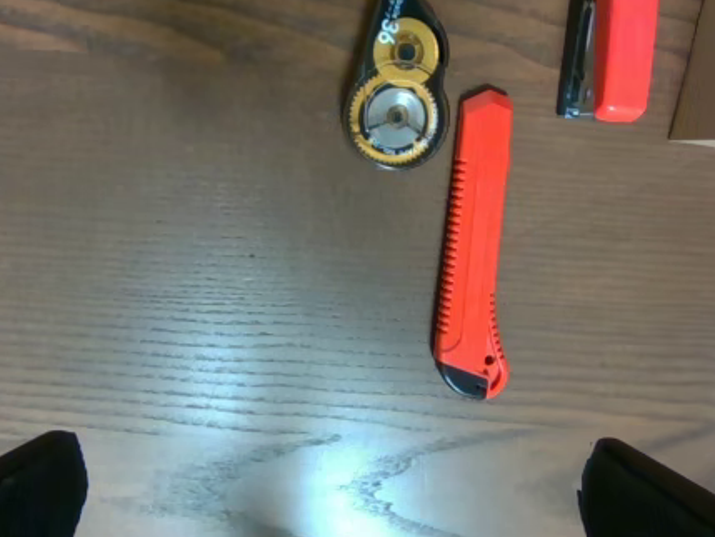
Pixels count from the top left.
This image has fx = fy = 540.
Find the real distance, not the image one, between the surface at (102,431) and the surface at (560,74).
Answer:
Approximately 28.4 cm.
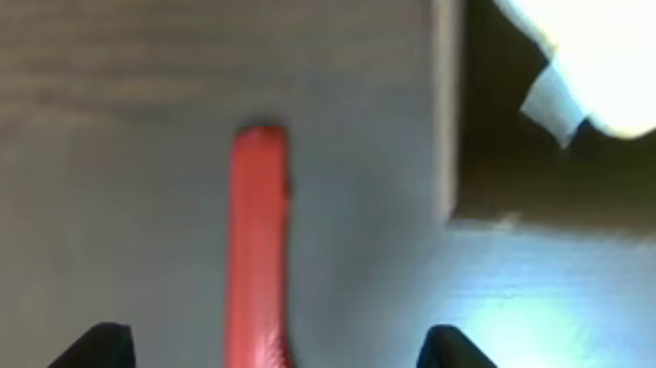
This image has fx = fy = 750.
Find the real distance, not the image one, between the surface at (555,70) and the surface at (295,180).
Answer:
Approximately 14.6 cm.
